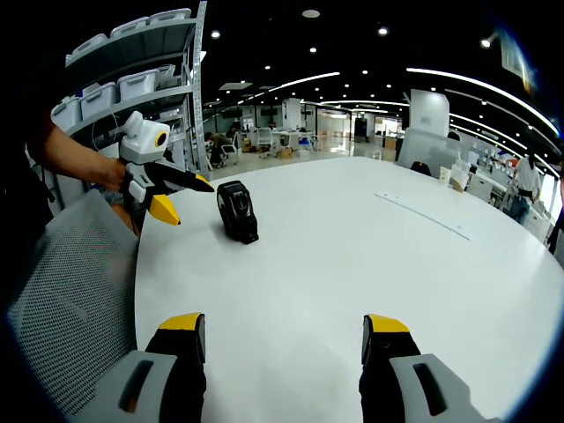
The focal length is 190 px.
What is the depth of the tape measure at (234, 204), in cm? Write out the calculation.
Physical span ≈ 10.4 cm
Endpoints: (228, 181), (245, 243)
Span in the image = √((245 - 228)² + (243 - 181)²) = 64 px
Depth = focal length × physical span / span in the image = 190 × 10.4 / 64 = 30.9 cm
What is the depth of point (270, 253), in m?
0.267
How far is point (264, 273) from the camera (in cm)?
23.2
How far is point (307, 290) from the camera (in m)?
0.207
